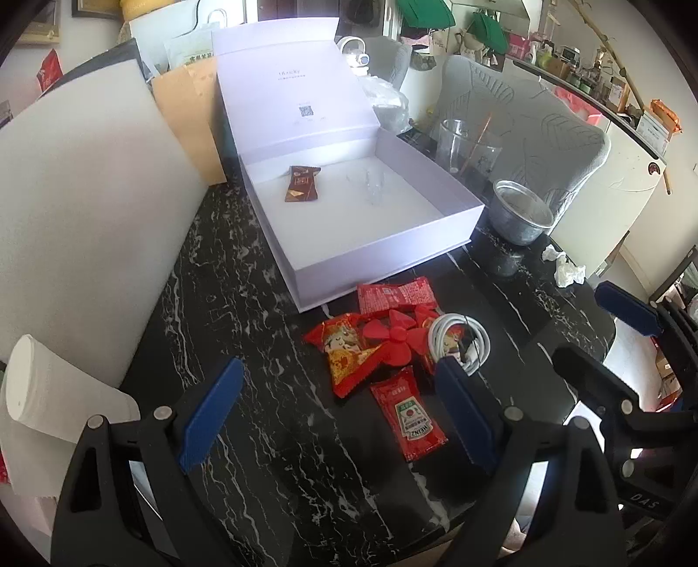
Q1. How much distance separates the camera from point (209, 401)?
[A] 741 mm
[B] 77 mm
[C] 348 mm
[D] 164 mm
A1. [B]

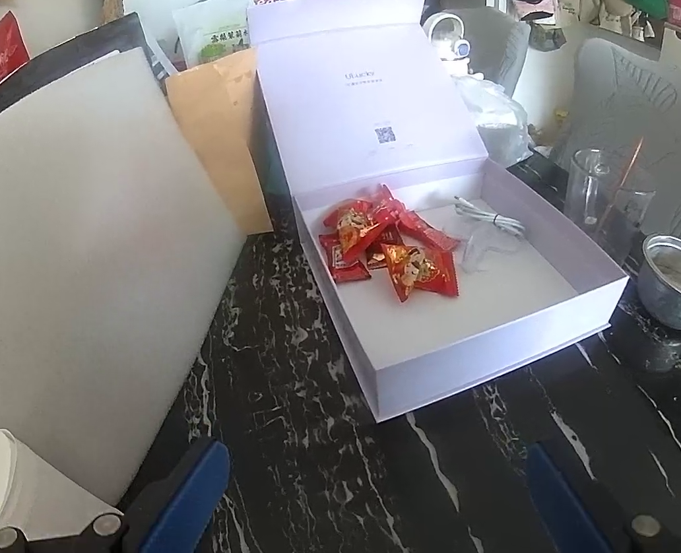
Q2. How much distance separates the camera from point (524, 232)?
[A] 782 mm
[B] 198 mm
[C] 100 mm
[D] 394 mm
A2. [D]

